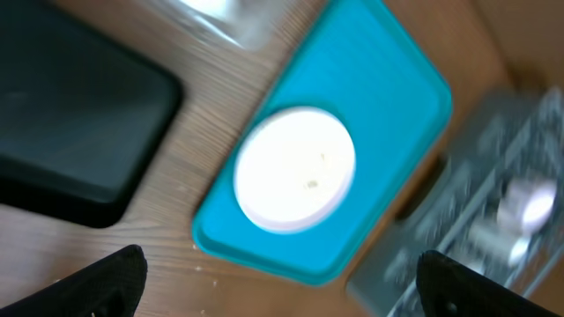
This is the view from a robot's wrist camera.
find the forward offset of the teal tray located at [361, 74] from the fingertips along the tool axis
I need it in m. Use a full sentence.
Along where the gripper points, the separation between its tips and the teal tray is 0.357 metres.
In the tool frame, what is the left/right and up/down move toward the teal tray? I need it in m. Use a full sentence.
To point right at the teal tray, I need to shift 0.113 metres right and 0.002 metres up.
